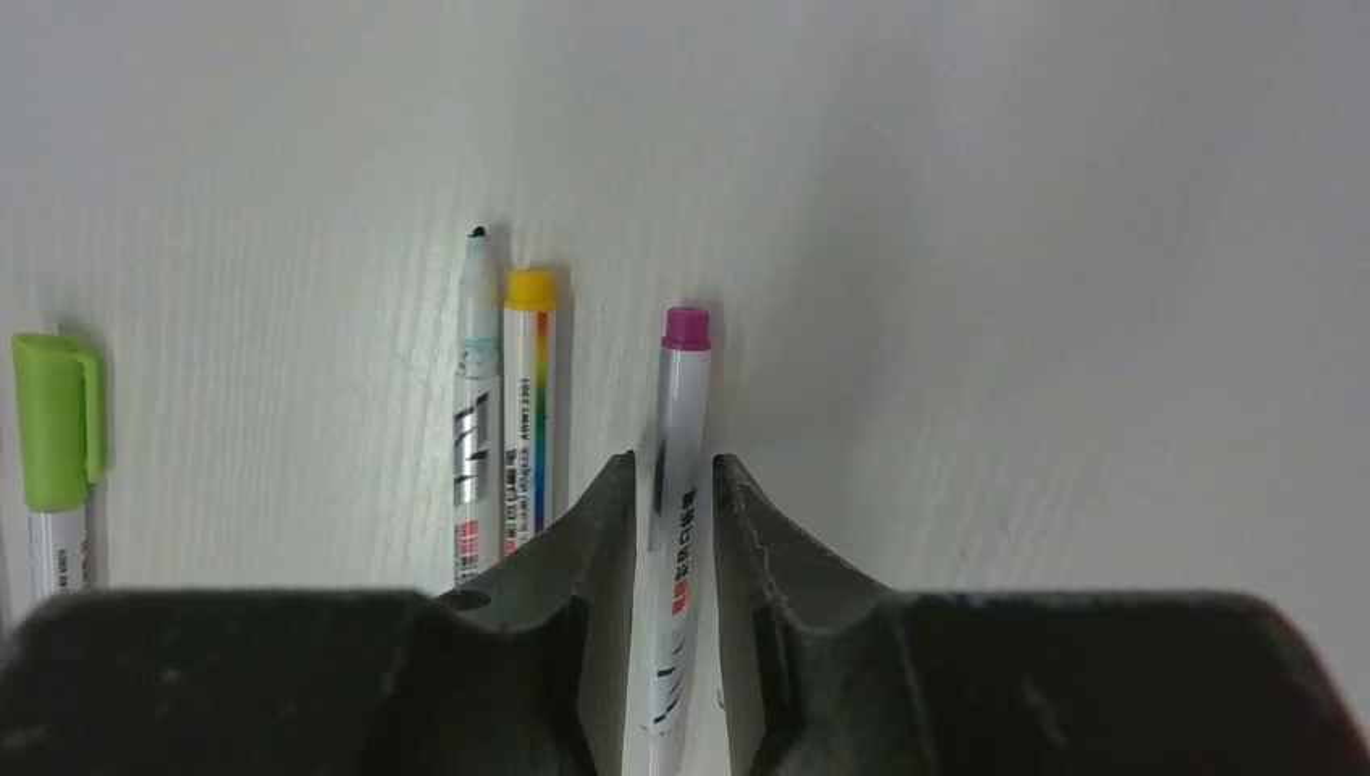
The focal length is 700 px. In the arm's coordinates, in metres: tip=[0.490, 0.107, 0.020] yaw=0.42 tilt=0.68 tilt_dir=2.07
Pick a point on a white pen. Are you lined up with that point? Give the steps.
White pen: pixel (477, 290)
Spot straight below the gripper: (674, 465)
Gap right in the image ≈ -0.043 m
Gap up in the image ≈ 0.037 m
Image right, in the arm's axes = (cos(yaw), sin(yaw)) = (cos(0.42), sin(0.42)) = (0.913, 0.408)
Image up, in the arm's axes = (-sin(yaw), cos(yaw)) = (-0.408, 0.913)
Move = gap right × image right + gap up × image up = -0.043 × (0.913, 0.408) + 0.037 × (-0.408, 0.913) = (-0.054, 0.016) m
New position = tip + move = (0.490, 0.107) + (-0.054, 0.016) = (0.436, 0.123) m
Distance to move = √((-0.054)² + 0.016²) = 0.056 m
Lined up (within 0.02 m)? 0.056 ≥ 0.02, so no
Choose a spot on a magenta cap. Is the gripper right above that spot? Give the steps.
Magenta cap: pixel (687, 319)
Spot straight below the gripper: (674, 465)
Gap right in the image ≈ 0.003 m
Gap up in the image ≈ 0.031 m
Image right, in the arm's axes = (cos(yaw), sin(yaw)) = (cos(0.42), sin(0.42)) = (0.913, 0.408)
Image up, in the arm's axes = (-sin(yaw), cos(yaw)) = (-0.408, 0.913)
Move = gap right × image right + gap up × image up = 0.003 × (0.913, 0.408) + 0.031 × (-0.408, 0.913) = (-0.010, 0.030) m
New position = tip + move = (0.490, 0.107) + (-0.010, 0.030) = (0.480, 0.137) m
Distance to move = √((-0.010)² + 0.030²) = 0.032 m
Lined up (within 0.02 m)? 0.032 ≥ 0.02, so no
